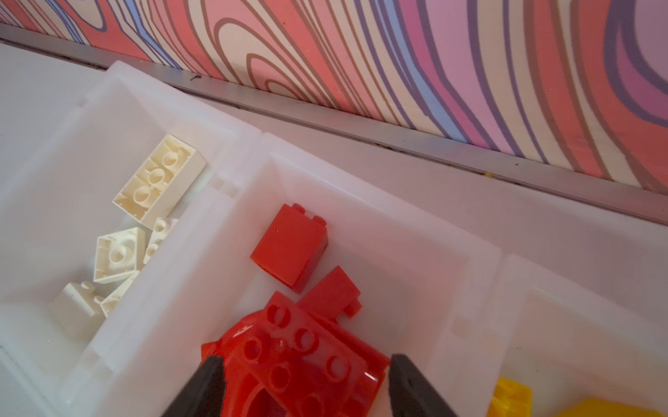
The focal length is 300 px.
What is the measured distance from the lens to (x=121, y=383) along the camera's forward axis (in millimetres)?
122

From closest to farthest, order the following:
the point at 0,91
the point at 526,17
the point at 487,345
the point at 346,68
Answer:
the point at 487,345 → the point at 526,17 → the point at 346,68 → the point at 0,91

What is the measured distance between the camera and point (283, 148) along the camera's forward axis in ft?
0.495

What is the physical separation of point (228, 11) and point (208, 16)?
24 mm

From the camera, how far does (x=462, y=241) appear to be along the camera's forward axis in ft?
0.421

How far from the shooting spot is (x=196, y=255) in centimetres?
13.7

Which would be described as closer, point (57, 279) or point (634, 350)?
point (634, 350)

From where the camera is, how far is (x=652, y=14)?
0.160 metres

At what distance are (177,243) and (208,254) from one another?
0.015 m

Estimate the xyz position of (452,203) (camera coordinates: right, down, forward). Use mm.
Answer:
(85, -4, 227)

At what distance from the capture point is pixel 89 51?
0.329 meters

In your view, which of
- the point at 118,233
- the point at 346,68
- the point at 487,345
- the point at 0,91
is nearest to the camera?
the point at 487,345

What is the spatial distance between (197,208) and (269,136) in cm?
5.0

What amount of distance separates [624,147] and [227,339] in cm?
28.4

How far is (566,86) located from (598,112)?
0.029 meters

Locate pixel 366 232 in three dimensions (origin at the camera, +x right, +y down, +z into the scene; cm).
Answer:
(1.7, 1.2, 16.7)

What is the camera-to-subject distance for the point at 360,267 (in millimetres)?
202

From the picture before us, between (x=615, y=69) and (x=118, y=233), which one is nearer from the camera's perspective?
(x=615, y=69)

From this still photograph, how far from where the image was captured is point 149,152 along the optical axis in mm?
222

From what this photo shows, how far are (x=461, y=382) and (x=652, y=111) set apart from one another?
0.665 ft

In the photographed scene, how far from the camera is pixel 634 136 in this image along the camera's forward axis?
214 mm

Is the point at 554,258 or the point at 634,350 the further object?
the point at 554,258

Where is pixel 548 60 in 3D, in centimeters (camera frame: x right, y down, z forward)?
(12.8, -8.3, 19.1)
